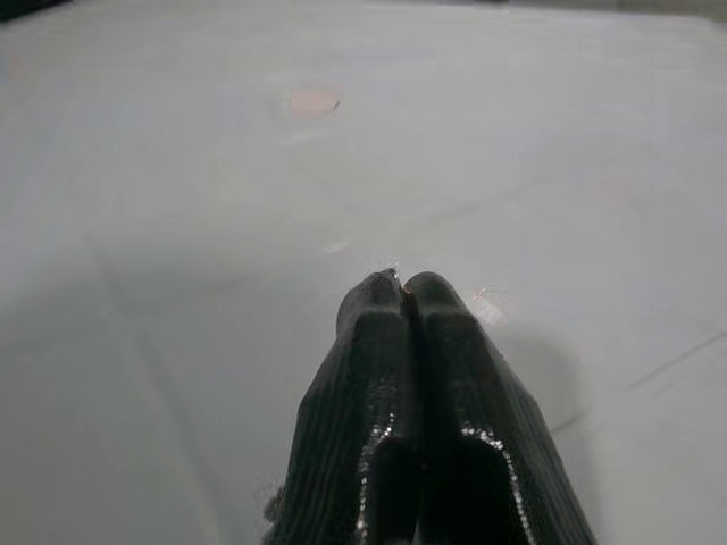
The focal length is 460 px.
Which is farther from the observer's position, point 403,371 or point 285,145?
point 285,145

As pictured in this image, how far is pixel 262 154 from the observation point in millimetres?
259

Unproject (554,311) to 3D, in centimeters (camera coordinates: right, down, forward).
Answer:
(6.9, 1.6, 16.3)

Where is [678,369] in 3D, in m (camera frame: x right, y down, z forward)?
(0.099, 0.032, 0.143)

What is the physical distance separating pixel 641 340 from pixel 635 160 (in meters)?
0.148

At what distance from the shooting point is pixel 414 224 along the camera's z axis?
207mm

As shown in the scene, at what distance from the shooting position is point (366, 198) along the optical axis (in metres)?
0.224

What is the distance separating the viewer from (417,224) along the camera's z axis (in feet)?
0.681

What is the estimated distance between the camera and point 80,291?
0.564 ft

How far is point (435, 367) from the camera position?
2.61 inches

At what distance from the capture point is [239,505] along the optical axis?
11.1 cm

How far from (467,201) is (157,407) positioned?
15.9cm

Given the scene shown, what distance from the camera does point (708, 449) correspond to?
122 millimetres

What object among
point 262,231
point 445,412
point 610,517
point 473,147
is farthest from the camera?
point 473,147

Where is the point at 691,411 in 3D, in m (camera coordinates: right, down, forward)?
(0.095, 0.042, 0.131)

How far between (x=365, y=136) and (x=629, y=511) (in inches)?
8.92

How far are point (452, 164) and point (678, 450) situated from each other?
171 mm

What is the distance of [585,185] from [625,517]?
17.1cm

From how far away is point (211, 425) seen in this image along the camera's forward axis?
128mm

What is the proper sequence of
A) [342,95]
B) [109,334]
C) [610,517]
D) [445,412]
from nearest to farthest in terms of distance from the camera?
[445,412], [610,517], [109,334], [342,95]

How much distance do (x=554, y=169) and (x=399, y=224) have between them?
102mm

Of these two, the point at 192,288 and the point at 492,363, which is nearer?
the point at 492,363

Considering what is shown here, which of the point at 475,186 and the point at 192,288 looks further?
the point at 475,186
